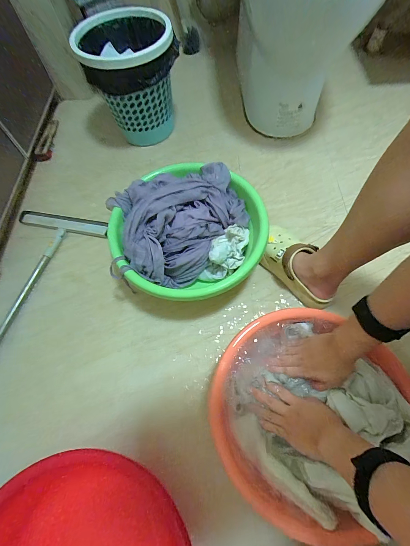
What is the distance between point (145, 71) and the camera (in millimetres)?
656

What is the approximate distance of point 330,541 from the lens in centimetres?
35.4

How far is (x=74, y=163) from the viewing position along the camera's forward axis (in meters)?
0.830

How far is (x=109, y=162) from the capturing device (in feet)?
2.703

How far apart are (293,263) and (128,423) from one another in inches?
19.94

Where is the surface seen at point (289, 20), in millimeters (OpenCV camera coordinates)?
(233, -697, 696)

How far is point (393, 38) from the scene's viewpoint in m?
0.824

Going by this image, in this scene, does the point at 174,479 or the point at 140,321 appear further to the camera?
the point at 140,321

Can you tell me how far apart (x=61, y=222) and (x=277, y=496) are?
0.806 m

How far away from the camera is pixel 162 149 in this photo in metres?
0.846

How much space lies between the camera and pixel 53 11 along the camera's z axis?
743 mm

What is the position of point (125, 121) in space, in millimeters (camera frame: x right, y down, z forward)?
(-244, -465, 774)

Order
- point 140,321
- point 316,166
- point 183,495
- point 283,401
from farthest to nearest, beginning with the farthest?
point 316,166 > point 140,321 > point 183,495 > point 283,401

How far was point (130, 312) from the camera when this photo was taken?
65.7cm

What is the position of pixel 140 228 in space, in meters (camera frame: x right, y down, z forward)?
(-0.144, -0.101, 0.564)

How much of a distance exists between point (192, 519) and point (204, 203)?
0.645m

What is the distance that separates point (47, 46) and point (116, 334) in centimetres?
100.2

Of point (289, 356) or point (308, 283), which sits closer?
point (289, 356)

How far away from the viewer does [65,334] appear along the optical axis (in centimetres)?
64.6

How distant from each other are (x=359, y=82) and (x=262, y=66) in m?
0.384

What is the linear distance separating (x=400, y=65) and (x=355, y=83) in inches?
5.75

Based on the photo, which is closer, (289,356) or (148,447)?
(289,356)

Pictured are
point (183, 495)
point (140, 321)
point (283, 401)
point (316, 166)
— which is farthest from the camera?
point (316, 166)
